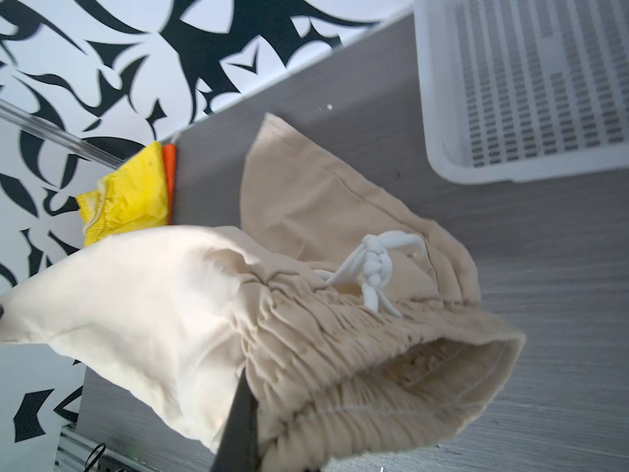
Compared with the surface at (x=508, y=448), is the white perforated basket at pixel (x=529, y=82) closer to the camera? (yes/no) no
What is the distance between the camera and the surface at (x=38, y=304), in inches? 11.3 in
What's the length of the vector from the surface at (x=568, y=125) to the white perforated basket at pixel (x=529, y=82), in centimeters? 6.5 cm
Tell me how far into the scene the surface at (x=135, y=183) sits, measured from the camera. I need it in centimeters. 60.9 cm
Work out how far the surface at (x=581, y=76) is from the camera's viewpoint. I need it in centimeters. 33.4 cm
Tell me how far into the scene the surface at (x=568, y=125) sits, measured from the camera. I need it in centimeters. 32.9 cm
